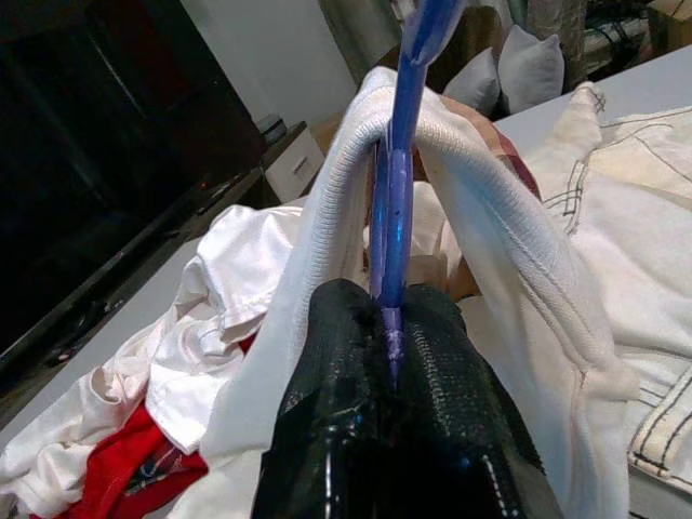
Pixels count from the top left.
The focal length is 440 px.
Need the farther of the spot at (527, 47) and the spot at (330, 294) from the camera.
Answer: The spot at (527, 47).
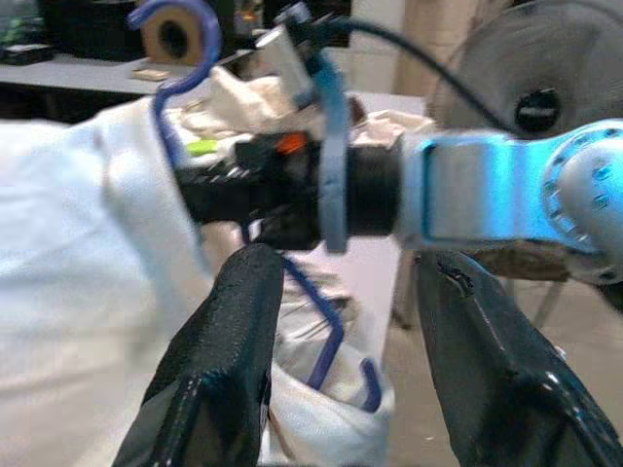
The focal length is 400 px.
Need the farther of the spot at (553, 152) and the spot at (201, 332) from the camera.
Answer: The spot at (553, 152).
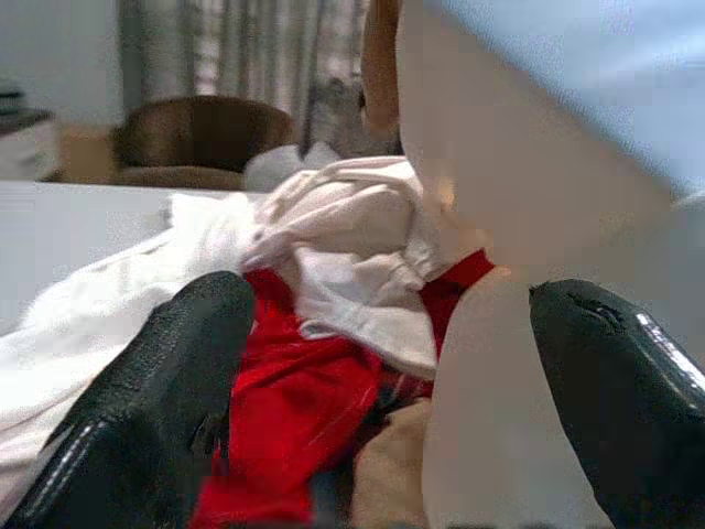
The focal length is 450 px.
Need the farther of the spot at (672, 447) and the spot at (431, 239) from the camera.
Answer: The spot at (431, 239).
